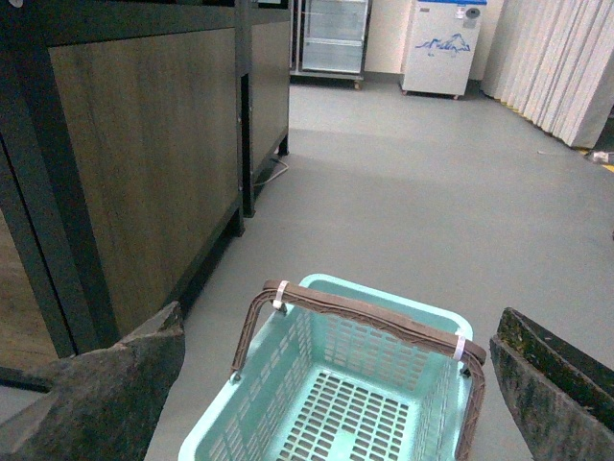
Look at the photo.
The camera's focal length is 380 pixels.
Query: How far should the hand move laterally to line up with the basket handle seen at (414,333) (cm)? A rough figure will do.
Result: right: 11 cm
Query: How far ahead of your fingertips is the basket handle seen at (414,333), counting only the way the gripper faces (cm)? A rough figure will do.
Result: 23 cm
